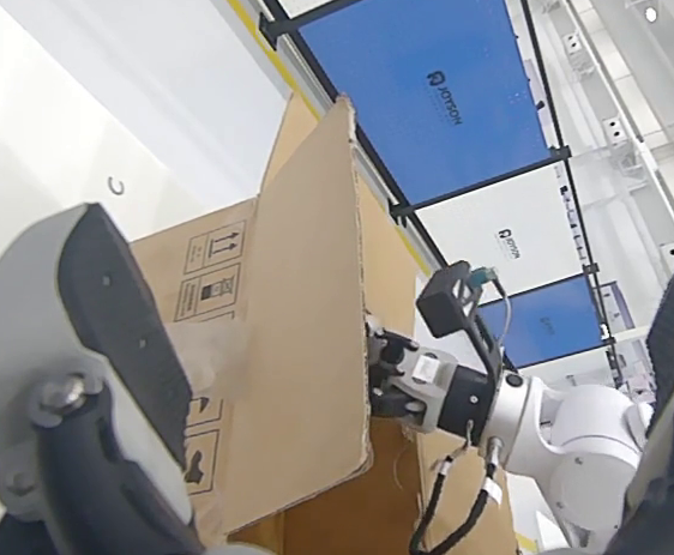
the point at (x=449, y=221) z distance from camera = 3.9 m
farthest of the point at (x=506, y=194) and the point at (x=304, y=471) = The point at (x=506, y=194)
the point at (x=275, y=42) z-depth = 2.7 m
